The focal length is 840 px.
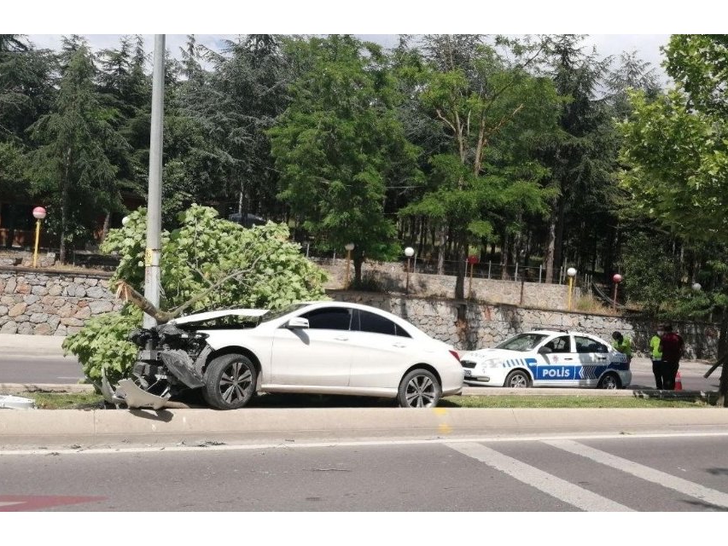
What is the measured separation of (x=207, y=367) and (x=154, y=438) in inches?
43.3

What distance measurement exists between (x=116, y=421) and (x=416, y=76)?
20.2 metres

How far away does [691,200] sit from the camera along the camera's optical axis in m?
14.0

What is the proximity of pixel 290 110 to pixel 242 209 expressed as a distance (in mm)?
7876

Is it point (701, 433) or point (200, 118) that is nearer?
point (701, 433)

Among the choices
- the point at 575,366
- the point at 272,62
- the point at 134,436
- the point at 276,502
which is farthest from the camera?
the point at 272,62

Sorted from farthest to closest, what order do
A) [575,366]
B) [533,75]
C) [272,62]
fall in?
[272,62] → [533,75] → [575,366]

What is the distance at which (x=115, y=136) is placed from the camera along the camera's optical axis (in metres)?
31.4

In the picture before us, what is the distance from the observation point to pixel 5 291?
26592mm

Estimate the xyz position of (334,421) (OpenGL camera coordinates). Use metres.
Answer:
(-0.34, -1.73, -9.78)

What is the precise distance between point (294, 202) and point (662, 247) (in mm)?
17062

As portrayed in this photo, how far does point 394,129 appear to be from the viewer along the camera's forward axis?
1095 inches

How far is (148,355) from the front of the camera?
9.32 meters

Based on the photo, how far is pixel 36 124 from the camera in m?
31.6

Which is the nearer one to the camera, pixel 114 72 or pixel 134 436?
pixel 134 436

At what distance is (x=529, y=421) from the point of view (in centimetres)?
1090

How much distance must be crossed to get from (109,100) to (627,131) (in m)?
23.5

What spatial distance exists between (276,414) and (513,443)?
2.85m

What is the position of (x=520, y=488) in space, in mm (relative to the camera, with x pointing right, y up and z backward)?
(1430, -1973, -7638)

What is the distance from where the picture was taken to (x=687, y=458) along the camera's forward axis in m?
9.64

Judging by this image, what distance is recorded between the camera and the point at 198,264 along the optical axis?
11.3m

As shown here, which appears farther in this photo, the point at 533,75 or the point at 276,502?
the point at 533,75

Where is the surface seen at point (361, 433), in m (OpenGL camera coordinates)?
(-0.03, -1.88, -9.83)
